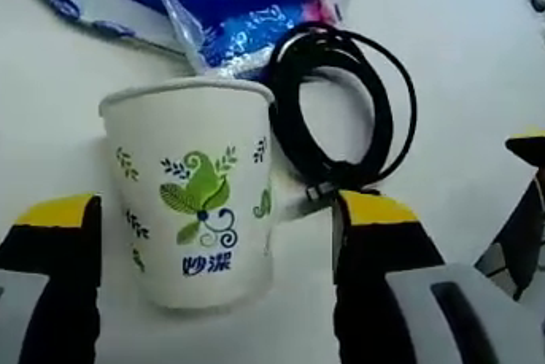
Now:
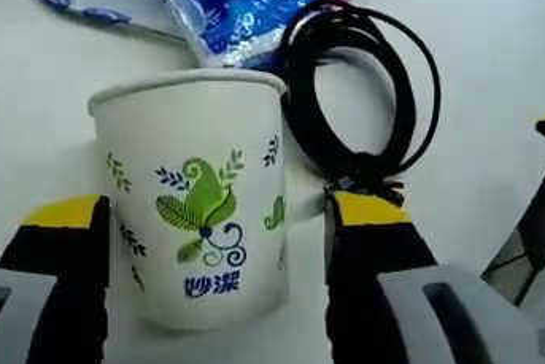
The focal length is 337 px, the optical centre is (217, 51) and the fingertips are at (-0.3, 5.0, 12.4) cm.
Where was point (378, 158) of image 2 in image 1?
[357, 167]
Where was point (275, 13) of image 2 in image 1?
[266, 33]
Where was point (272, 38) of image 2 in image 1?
[262, 56]
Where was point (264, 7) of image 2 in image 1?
[256, 27]
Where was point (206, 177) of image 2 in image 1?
[205, 168]
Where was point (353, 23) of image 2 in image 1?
[337, 44]
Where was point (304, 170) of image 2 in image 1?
[287, 175]
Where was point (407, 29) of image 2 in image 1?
[387, 52]
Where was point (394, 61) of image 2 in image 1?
[374, 80]
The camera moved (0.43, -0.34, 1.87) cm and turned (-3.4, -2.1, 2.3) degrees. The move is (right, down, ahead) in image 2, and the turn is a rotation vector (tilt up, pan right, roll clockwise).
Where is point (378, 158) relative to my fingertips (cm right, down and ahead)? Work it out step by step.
Match in image 1: (357, 167)
Lens distortion: large, but it mostly cancels out here
Without the rotation = (357, 167) rotated by (3.4, 2.1, -2.3) degrees = (373, 141)
Disparity in y = 141 - 158 = -17 px
Pixels from centre = 141 - 51 = 90 px
Depth = (focal length × move down - pixels from centre × move ahead) / disparity = (337 × (-0.34) - 90 × 1.87) / (-17) = (-114.58 - 168.3) / (-17) = -282.88 / (-17) = 16.6 cm
Right of the camera ≈ 9.0 cm
Down from the camera ≈ 5.9 cm
From the fingertips = (right, down, depth) - fingertips = (9.0, 5.9, 16.6) - (-0.3, 5.0, 12.4) = (9.3, 0.9, 4.2) cm
Would closing now pinch that exact spot? no
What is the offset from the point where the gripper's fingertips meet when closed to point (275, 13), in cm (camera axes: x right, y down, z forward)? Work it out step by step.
Match in image 1: (266, 33)
Lens distortion: small
Without the rotation = (266, 33) rotated by (3.4, 2.1, -2.3) degrees = (278, 10)
Disparity in x = 278 - 275 = 3 px, too small to triangulate
Depth ≈ 18.2 cm
Right of the camera = (x - centre x) × depth / focal length = (275 - 217) × 18.2 / 337 = 3.1 cm
Down from the camera = (y - centre y) × depth / focal length = (13 - 51) × 18.2 / 337 = -2.1 cm
From the fingertips = (right, down, depth) - fingertips = (3.1, -2.1, 18.2) - (-0.3, 5.0, 12.4) = (3.4, -7.1, 5.8) cm
Would closing now pinch that exact spot? no
